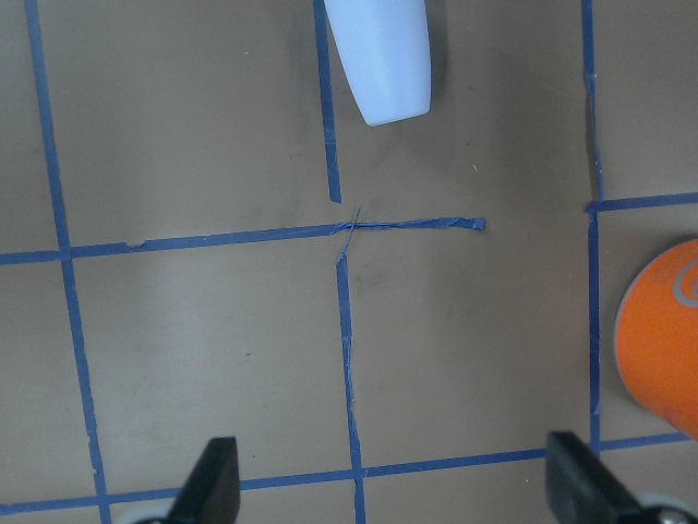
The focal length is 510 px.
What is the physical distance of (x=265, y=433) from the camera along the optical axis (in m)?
0.48

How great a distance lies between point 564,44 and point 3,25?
484mm

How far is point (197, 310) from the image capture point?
462 mm

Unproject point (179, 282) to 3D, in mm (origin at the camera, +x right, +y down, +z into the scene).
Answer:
(-155, 17, 458)

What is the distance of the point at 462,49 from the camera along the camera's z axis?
17.60 inches

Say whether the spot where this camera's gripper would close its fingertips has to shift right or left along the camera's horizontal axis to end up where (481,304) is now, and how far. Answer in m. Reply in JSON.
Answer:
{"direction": "right", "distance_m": 0.111}

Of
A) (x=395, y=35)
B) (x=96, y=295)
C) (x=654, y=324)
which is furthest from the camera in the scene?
(x=96, y=295)

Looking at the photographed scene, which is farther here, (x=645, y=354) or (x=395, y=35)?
(x=645, y=354)

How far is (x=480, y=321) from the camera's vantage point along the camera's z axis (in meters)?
0.48

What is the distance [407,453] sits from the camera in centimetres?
48.9

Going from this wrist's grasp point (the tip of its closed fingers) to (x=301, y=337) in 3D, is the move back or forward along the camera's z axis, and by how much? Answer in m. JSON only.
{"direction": "forward", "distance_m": 0.310}

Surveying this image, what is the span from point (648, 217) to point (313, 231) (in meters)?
0.31

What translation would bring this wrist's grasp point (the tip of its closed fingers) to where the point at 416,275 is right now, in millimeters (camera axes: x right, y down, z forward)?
(49, -47, 308)

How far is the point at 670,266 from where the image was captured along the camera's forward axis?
1.449 feet

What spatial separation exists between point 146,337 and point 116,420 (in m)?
0.09

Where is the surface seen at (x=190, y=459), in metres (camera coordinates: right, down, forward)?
(-0.152, 0.185, 0.479)

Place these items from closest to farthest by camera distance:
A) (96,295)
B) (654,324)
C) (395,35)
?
1. (395,35)
2. (654,324)
3. (96,295)

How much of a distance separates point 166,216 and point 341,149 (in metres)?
0.17

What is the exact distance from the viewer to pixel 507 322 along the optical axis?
0.48 m

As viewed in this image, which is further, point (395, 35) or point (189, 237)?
point (189, 237)

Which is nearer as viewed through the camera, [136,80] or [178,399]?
[136,80]

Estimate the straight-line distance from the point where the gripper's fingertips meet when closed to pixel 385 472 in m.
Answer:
0.36

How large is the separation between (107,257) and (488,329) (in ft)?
1.16

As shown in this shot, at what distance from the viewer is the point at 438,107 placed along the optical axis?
452 millimetres

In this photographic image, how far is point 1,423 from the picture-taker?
466 millimetres

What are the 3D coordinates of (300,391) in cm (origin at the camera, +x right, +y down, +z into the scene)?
(-4.7, 12.0, 47.7)

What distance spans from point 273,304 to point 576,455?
0.36m
